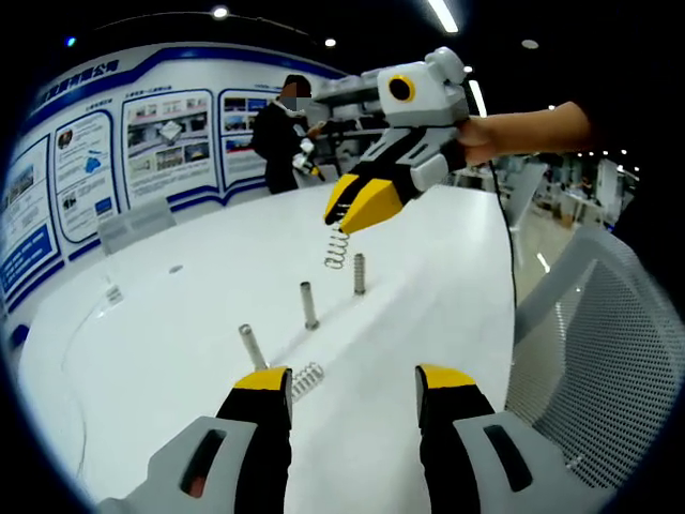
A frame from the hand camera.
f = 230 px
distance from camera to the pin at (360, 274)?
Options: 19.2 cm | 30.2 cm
30.2 cm
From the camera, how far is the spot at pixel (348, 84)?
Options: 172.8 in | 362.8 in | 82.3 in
82.3 in
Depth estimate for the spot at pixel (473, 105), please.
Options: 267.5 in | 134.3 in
134.3 in
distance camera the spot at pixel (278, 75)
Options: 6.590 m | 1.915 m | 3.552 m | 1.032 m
1.915 m
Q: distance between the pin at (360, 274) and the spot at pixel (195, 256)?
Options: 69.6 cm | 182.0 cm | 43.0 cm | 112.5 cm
43.0 cm
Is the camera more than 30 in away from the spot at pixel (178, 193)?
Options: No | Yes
Yes
